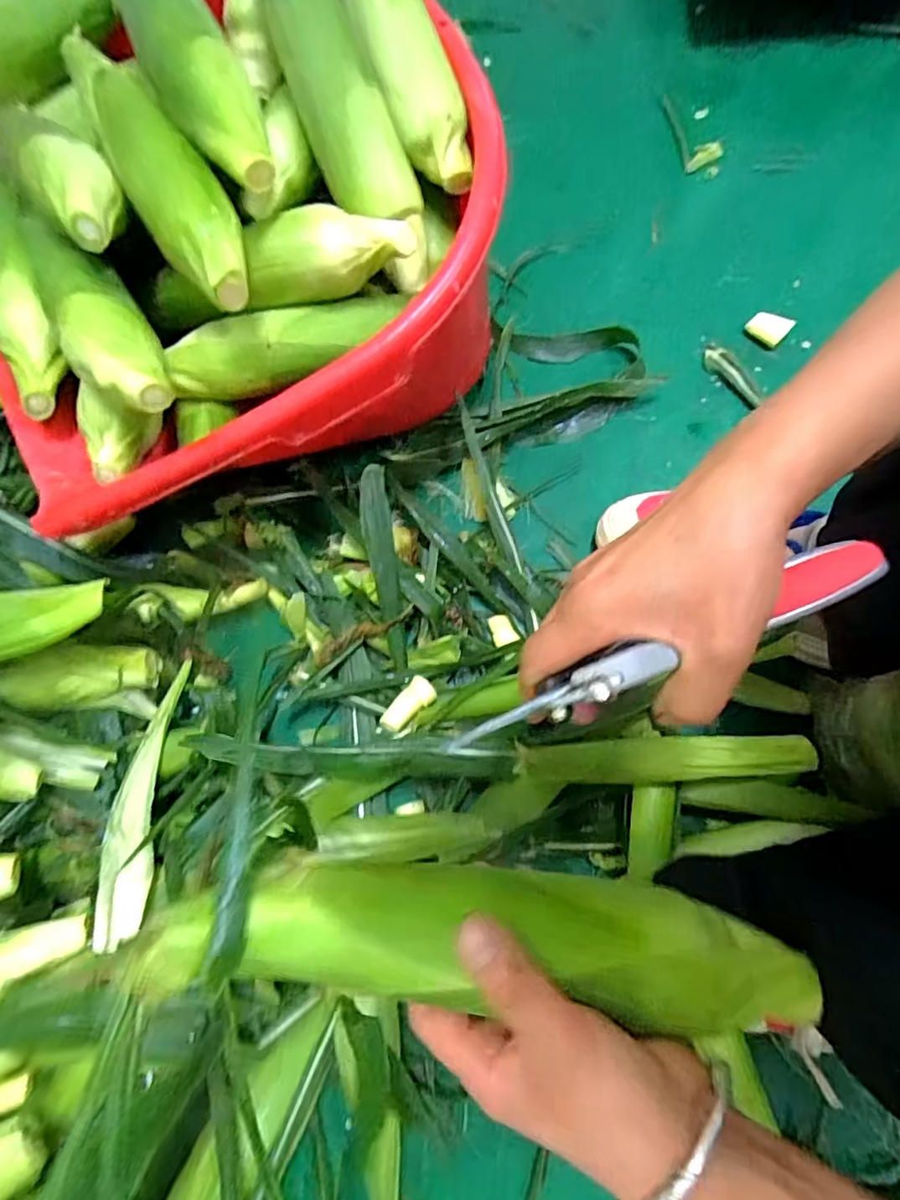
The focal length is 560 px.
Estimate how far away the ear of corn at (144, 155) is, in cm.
37.5
